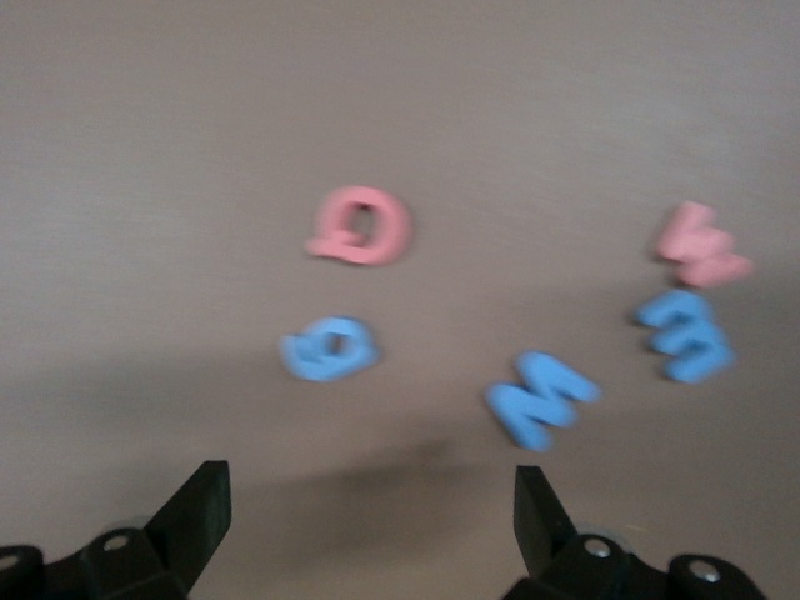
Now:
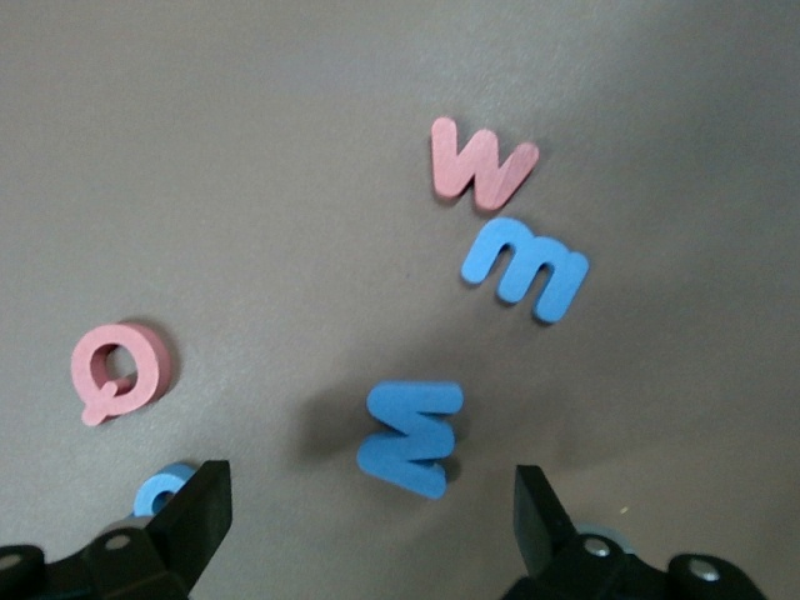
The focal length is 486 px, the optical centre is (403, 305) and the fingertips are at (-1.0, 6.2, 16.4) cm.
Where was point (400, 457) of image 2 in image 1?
[519, 407]
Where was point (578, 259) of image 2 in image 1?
[729, 353]
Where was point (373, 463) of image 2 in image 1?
[499, 400]
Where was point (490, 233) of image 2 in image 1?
[679, 300]
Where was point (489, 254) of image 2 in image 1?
[665, 312]
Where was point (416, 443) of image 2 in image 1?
[536, 404]
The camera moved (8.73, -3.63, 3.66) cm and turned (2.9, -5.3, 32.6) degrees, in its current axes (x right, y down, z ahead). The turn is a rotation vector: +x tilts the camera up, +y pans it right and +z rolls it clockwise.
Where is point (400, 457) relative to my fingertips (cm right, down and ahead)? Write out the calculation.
In image 1: (519, 407)
Lens distortion: small
Without the rotation = (519, 407) rotated by (-2.9, 5.3, -32.6) degrees = (612, 340)
Parallax in x = 612 − 400 = 212 px
Pixels from centre = 612 − 403 = 209 px
Depth = (focal length × move right − pixels from centre × move ahead) ÷ parallax = (486 × 8.73 − 209 × 3.66) ÷ 212 = (4242.78 − 764.94) ÷ 212 = 3477.84 ÷ 212 = 16.4 cm
Right of the camera = (x − centre x) × depth ÷ focal length = (400 − 403) × 16.4 ÷ 486 = -0.1 cm
Down from the camera = (y − centre y) × depth ÷ focal length = (457 − 305) × 16.4 ÷ 486 = 5.1 cm
From the fingertips = (right, down, depth) − fingertips = (-0.1, 5.1, 16.4) − (-1.0, 6.2, 16.4) = (0.9, -1.1, 0.0) cm
Would the fingertips close on that exact spot? maybe
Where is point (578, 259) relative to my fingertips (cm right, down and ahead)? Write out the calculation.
In image 1: (729, 353)
Lens distortion: small
Without the rotation = (729, 353) rotated by (-2.9, 5.3, -32.6) degrees = (774, 172)
Parallax in x = 774 − 578 = 196 px
Pixels from centre = 774 − 403 = 371 px
Depth = (focal length × move right − pixels from centre × move ahead) ÷ parallax = (486 × 8.73 − 371 × 3.66) ÷ 196 = (4242.78 − 1357.86) ÷ 196 = 2884.92 ÷ 196 = 14.7 cm
Right of the camera = (x − centre x) × depth ÷ focal length = (578 − 403) × 14.7 ÷ 486 = 5.3 cm
Down from the camera = (y − centre y) × depth ÷ focal length = (259 − 305) × 14.7 ÷ 486 = -1.4 cm
From the fingertips = (right, down, depth) − fingertips = (5.3, -1.4, 14.7) − (-1.0, 6.2, 16.4) = (6.3, -7.6, -1.7) cm
Would the fingertips close on that exact spot? no
